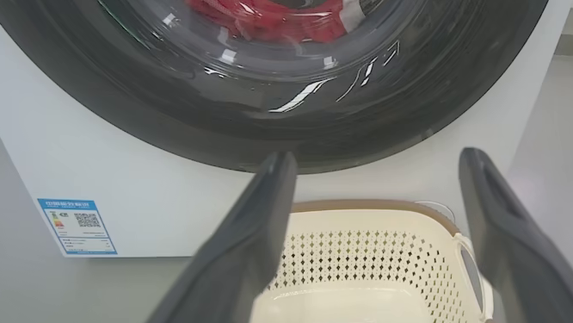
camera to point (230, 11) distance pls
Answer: 47.7 centimetres
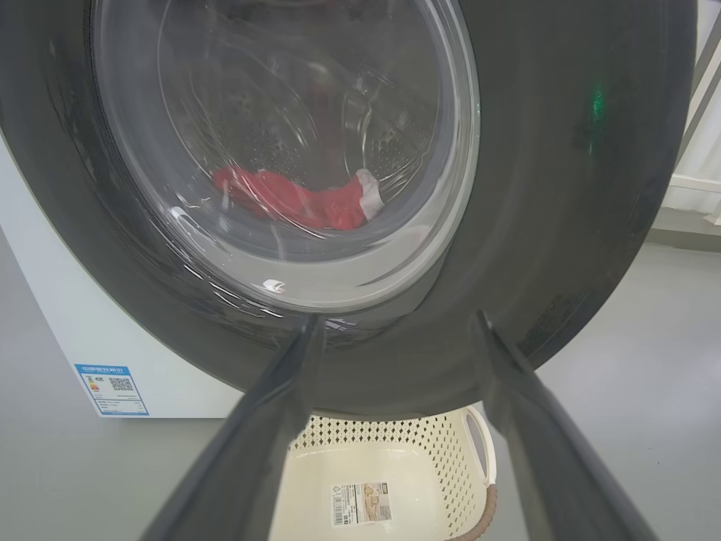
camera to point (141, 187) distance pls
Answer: 37.9 centimetres
